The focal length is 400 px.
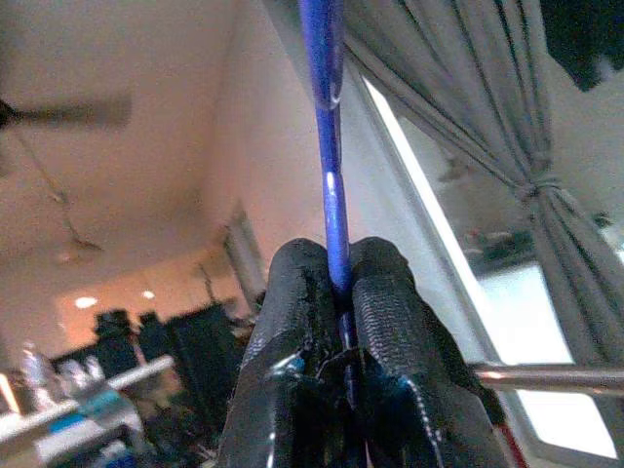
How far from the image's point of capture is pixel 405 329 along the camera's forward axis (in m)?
0.060

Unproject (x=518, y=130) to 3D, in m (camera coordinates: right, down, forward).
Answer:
(0.574, -0.277, 1.106)

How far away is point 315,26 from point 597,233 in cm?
114.6

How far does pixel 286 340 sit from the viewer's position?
0.205 ft

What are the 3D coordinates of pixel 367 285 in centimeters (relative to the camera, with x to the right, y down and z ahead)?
(1.0, 1.0, 7.1)

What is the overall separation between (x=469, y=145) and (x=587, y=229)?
0.401m

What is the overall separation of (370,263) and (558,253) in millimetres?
1095

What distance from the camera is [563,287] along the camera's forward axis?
97.6cm

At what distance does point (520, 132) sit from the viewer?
3.614ft

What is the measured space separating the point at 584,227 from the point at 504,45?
1.755 ft

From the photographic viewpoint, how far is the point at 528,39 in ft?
3.444

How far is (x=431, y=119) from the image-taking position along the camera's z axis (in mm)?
1304

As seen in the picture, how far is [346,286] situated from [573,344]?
3.519 feet

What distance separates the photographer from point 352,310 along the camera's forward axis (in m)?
0.071

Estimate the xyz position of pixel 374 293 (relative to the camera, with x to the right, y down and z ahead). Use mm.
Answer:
(11, 11, 68)

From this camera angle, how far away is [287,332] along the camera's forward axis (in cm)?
6.4

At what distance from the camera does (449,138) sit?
1.266m
